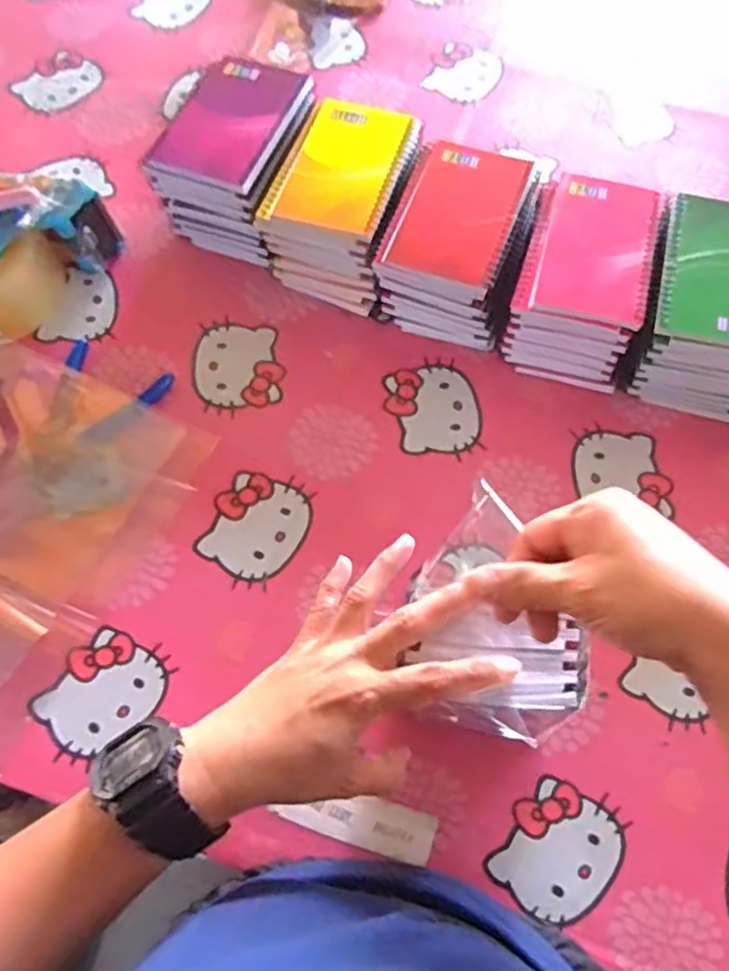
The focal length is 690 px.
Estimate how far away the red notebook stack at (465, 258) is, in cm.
55.8
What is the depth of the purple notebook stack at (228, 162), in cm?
59.0
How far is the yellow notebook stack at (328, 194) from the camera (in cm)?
57.5
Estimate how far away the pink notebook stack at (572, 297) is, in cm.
54.9
